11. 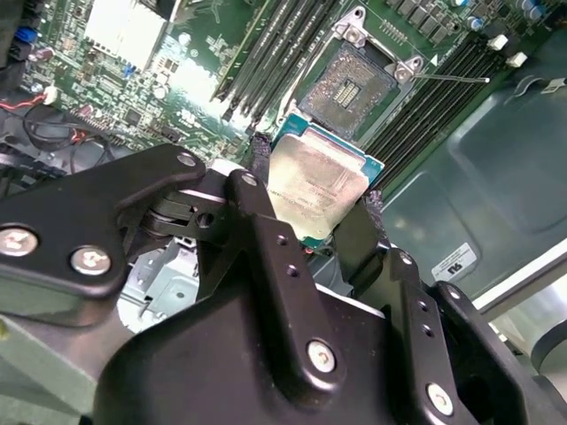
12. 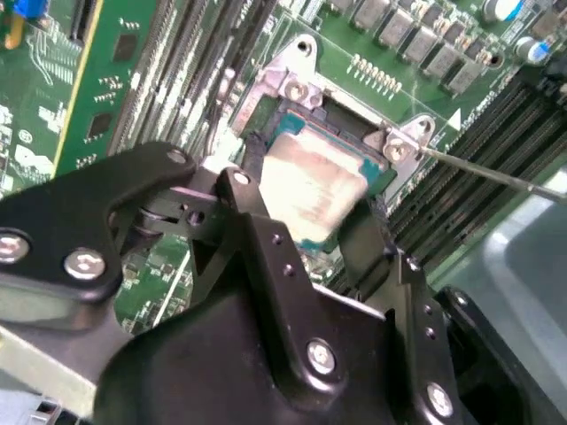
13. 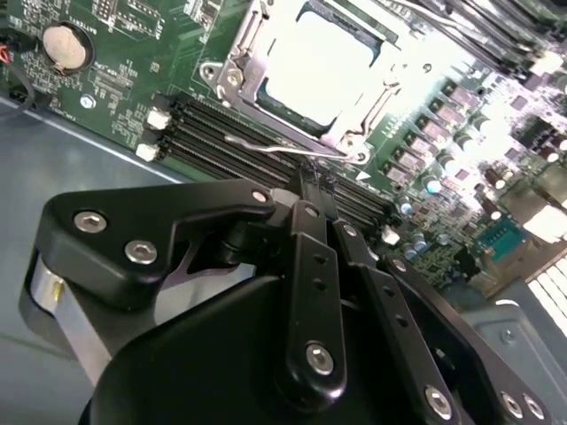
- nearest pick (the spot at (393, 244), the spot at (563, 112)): The spot at (563, 112).
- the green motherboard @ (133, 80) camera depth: 18.2 cm.
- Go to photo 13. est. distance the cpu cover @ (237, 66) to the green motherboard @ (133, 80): 5.7 cm.
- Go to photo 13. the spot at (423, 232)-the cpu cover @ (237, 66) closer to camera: The cpu cover @ (237, 66).
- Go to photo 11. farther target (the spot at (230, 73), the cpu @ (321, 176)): The spot at (230, 73).
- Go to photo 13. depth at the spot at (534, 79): 15.7 cm.
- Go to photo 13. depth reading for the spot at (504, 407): 7.5 cm.
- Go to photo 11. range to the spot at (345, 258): 14.2 cm.
